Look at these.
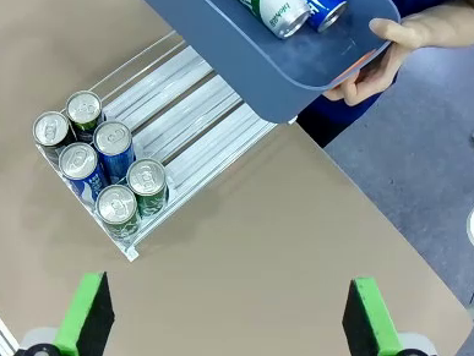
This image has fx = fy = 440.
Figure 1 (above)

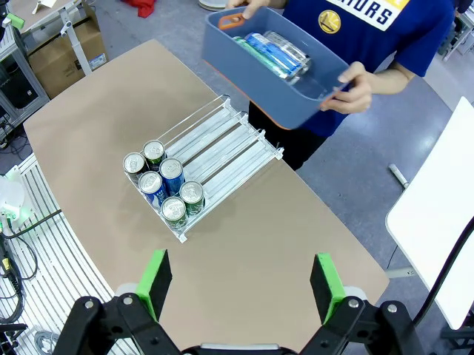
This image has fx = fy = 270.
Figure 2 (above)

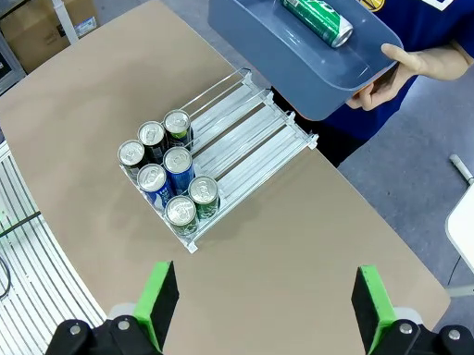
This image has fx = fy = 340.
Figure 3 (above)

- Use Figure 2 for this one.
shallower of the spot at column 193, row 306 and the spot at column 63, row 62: The spot at column 193, row 306.
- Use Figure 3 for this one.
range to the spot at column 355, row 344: 61cm.
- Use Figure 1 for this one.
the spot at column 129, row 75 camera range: 76cm.
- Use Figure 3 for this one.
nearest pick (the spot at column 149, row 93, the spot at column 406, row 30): The spot at column 406, row 30.
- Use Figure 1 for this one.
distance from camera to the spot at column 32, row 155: 68cm.
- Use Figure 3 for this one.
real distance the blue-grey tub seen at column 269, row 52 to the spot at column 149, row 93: 43cm.
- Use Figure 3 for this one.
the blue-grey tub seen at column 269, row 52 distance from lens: 46cm.
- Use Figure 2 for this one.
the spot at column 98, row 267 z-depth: 61cm.
